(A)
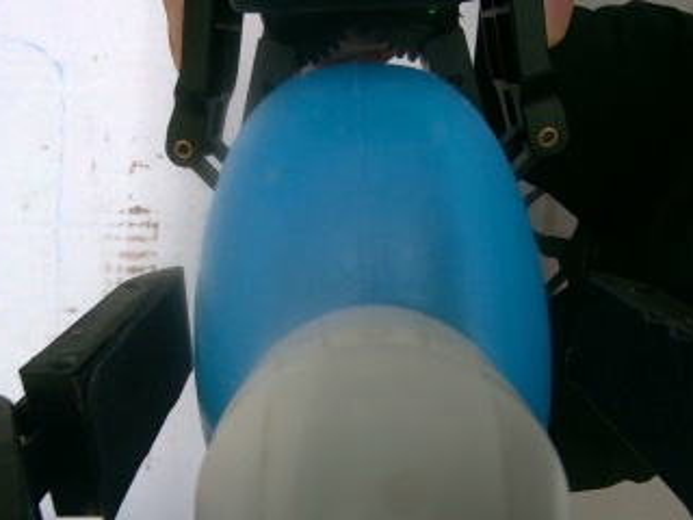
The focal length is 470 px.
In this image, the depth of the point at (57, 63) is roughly 34.2 cm.
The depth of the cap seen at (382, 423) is 4.8 cm.
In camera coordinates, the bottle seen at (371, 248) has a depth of 5.7 cm.
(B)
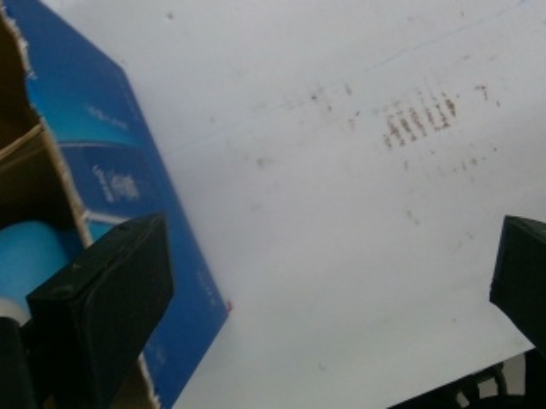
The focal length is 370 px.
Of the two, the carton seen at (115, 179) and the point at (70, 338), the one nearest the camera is the point at (70, 338).
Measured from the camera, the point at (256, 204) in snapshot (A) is 6.1 cm away.
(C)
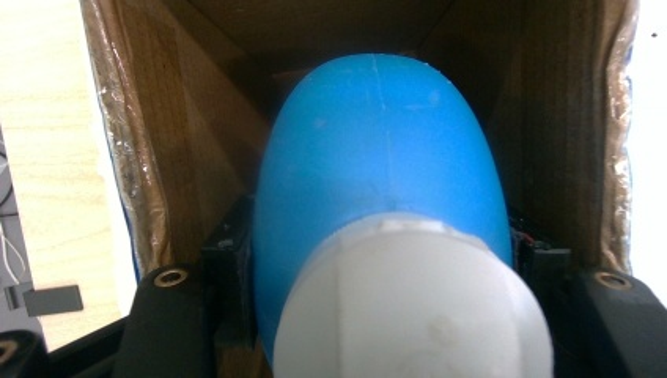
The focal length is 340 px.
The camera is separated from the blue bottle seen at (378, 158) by 6.4 cm.
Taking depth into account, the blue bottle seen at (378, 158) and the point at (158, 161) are 4.8 cm apart.
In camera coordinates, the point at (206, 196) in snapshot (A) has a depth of 35.2 cm.
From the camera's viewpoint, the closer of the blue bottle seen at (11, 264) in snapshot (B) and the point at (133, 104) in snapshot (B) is the blue bottle seen at (11, 264) in snapshot (B).
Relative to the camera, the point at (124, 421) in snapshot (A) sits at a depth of 8.6 cm.
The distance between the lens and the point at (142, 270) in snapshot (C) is 6.6 cm.
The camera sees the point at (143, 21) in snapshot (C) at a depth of 7.6 cm.
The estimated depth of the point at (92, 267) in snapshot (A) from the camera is 35.5 cm.
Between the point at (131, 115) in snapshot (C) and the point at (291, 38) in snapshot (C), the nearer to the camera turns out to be the point at (131, 115) in snapshot (C).
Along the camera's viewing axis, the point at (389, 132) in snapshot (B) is 33.2 cm out.
